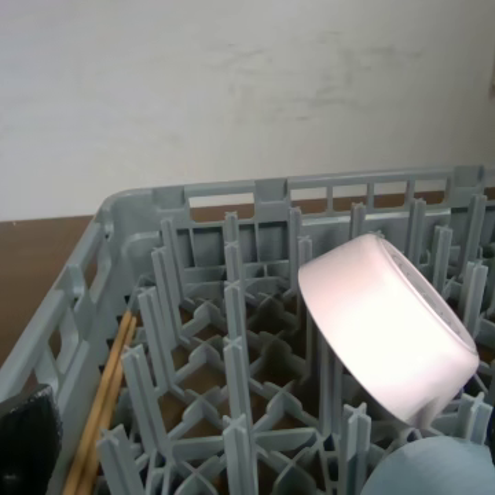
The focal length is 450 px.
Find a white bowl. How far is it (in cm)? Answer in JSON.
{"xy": [396, 334], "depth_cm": 22.0}
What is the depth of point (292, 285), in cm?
41.6
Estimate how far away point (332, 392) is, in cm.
25.8
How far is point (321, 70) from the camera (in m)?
0.56
